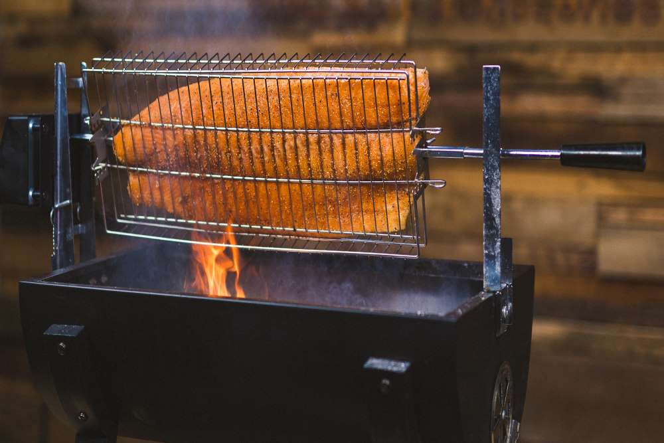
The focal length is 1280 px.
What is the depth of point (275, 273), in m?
1.852
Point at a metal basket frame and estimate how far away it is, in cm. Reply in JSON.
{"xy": [186, 70], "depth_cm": 168.1}
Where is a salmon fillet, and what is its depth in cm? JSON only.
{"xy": [280, 113], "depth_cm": 167.7}
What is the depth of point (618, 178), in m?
2.158
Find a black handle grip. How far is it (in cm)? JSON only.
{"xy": [605, 155], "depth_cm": 152.0}
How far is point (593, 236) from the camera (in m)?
2.185
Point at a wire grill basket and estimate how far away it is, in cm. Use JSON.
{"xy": [261, 151], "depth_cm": 169.7}
